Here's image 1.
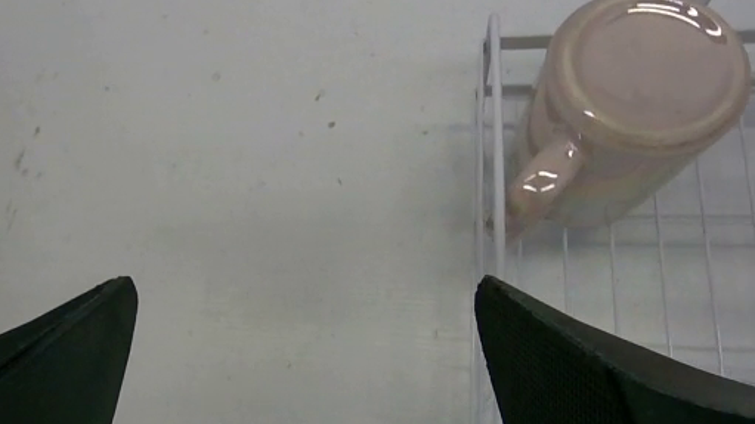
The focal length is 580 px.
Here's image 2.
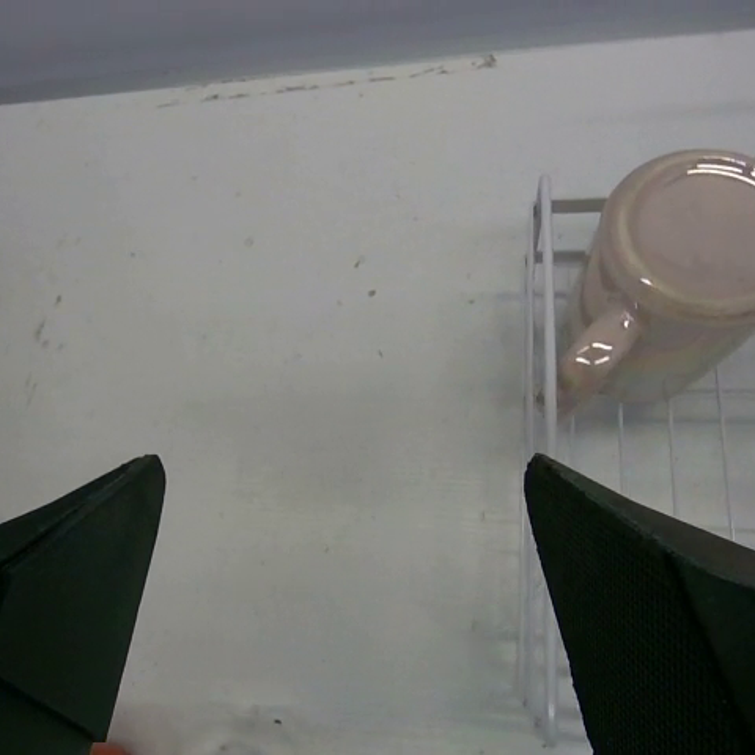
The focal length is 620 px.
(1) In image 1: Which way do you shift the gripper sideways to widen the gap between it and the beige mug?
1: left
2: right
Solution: 1
